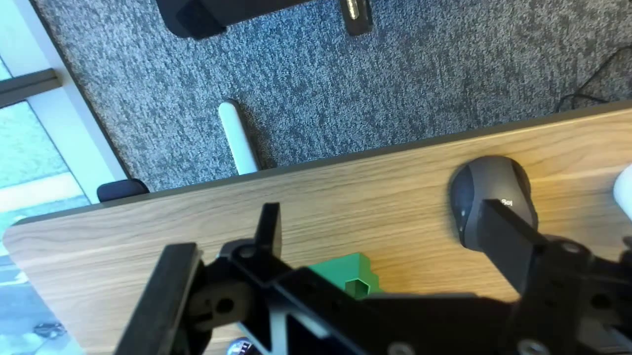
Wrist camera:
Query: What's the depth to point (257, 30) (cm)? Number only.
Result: 104.2
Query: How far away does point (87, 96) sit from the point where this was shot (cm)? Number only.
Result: 122.1
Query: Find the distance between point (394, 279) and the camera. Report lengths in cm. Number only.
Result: 40.6
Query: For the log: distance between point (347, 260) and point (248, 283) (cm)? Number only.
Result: 29.8
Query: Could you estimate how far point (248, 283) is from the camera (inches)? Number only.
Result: 4.2
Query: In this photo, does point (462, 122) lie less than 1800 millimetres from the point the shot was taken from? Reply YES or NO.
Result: YES
